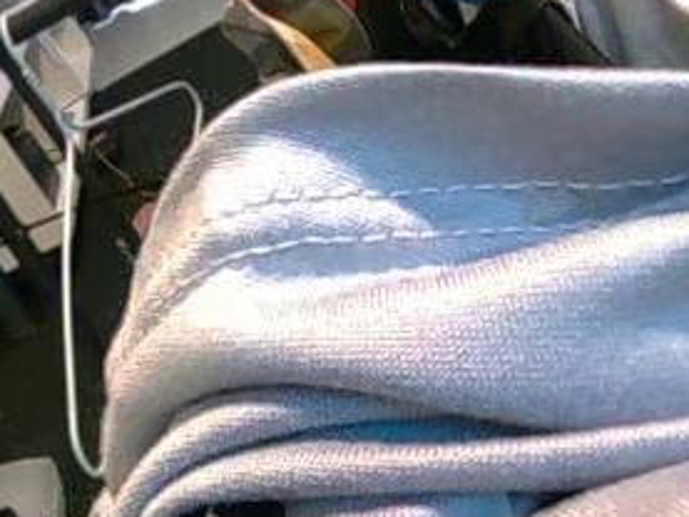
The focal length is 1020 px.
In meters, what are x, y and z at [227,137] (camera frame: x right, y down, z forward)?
(-0.013, -0.013, 0.108)

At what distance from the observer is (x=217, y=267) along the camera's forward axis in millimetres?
91

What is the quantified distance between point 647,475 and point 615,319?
0.042 feet

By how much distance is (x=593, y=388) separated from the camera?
0.260 feet

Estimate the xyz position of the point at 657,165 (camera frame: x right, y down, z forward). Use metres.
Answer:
(0.028, -0.008, 0.096)

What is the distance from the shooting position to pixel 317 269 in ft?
0.302

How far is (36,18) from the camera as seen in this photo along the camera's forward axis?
656mm

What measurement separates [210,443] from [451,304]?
0.022 meters

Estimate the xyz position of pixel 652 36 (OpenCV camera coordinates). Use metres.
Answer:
(0.155, -0.114, 0.545)

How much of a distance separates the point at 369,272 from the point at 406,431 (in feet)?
0.063

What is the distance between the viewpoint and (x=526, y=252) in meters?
0.090

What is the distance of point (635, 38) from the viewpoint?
21.69 inches

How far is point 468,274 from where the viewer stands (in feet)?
0.291

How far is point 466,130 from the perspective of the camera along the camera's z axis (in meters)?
0.104

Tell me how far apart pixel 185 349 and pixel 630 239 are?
3.7 cm

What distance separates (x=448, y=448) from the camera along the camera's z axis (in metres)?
0.078

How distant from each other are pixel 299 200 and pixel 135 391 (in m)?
0.025
